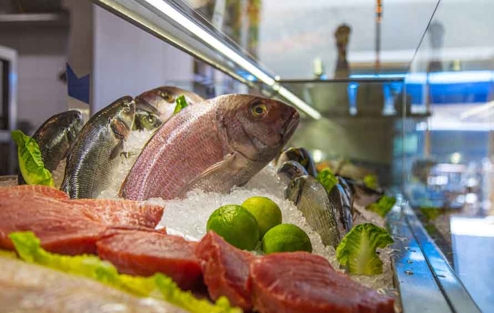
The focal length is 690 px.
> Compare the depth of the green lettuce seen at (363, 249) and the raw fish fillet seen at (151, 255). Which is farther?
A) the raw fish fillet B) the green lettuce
B)
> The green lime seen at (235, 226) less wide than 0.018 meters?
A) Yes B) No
B)
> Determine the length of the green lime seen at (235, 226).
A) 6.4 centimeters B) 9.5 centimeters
A)
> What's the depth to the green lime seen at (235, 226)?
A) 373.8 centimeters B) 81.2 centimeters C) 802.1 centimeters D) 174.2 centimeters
B)
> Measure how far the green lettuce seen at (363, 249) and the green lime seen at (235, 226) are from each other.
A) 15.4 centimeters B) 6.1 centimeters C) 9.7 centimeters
A)
